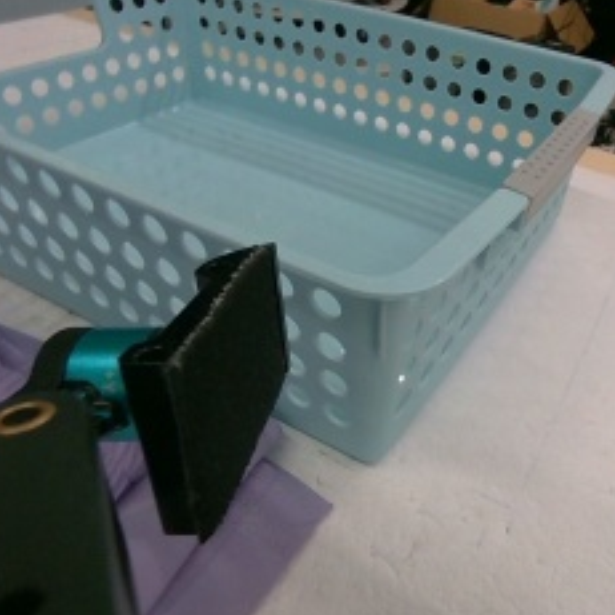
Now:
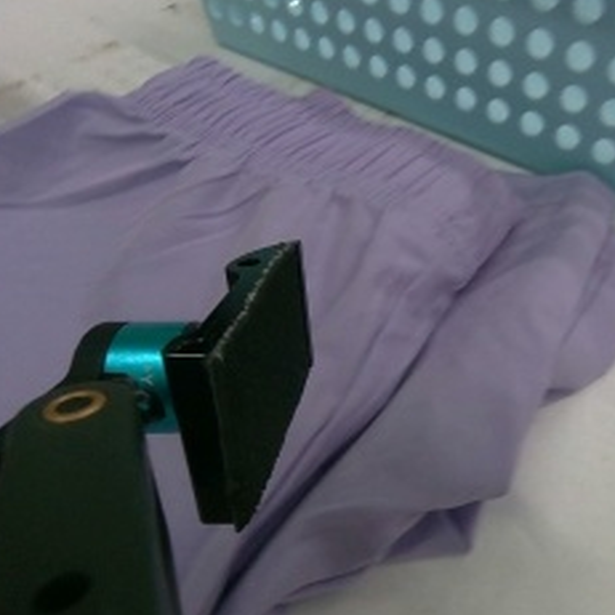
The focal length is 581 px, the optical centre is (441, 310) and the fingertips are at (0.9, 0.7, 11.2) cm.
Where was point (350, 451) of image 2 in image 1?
out of view
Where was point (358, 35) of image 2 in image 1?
[15, 238]
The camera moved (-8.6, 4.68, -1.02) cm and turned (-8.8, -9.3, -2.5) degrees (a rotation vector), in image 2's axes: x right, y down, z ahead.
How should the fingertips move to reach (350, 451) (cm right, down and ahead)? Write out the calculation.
In image 1: out of view, so can't triangulate
Depth ≈ 15.0 cm
Right of the camera = (x − centre x) × depth / focal length = (350 − 441) × 15.0 / 581 = -2.3 cm
Down from the camera = (y − centre y) × depth / focal length = (451 − 310) × 15.0 / 581 = 3.6 cm
Offset = (right, down, depth) − fingertips = (-2.3, 3.6, 15.0) − (0.9, 0.7, 11.2) = (-3.2, 2.9, 3.8) cm
Between the fingers? no
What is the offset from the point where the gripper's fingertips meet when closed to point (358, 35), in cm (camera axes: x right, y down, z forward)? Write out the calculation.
In image 1: (15, 238)
Lens distortion: small
With the camera's turn undone = (15, 238) rotated by (8.8, 9.3, 2.5) degrees = (140, 141)
Parallax in x = 140 − 358 = -218 px
Pixels from centre = 140 − 441 = -301 px
Depth = (focal length × move right − pixels from centre × move ahead) / parallax = (581 × (-8.6) − (-301) × (-1.02)) / (-218) = (-4996.6 − 307.02) / (-218) = -5303.62 / (-218) = 24.3 cm
Right of the camera = (x − centre x) × depth / focal length = (358 − 441) × 24.3 / 581 = -3.5 cm
Down from the camera = (y − centre y) × depth / focal length = (35 − 310) × 24.3 / 581 = -11.5 cm
Offset = (right, down, depth) − fingertips = (-3.5, -11.5, 24.3) − (0.9, 0.7, 11.2) = (-4.4, -12.2, 13.1) cm
Between the fingers? no
